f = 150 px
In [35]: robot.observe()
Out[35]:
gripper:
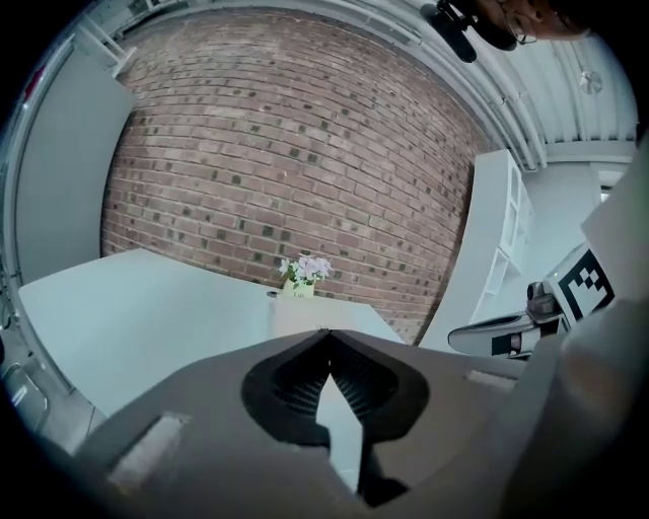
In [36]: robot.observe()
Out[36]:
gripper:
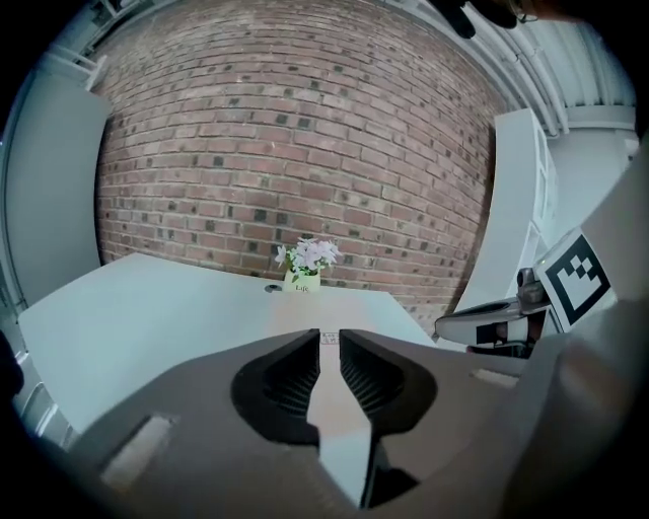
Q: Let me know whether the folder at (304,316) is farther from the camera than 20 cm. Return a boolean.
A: True
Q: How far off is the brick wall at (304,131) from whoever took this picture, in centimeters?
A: ~43.2 cm
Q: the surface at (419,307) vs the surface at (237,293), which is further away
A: The surface at (419,307)
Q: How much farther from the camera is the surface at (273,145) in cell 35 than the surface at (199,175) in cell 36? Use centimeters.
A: 11.6 cm
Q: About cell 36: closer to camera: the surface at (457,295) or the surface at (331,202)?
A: The surface at (331,202)
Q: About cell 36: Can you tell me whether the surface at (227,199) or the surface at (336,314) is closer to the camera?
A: The surface at (336,314)
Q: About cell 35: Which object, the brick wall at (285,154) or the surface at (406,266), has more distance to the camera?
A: The surface at (406,266)
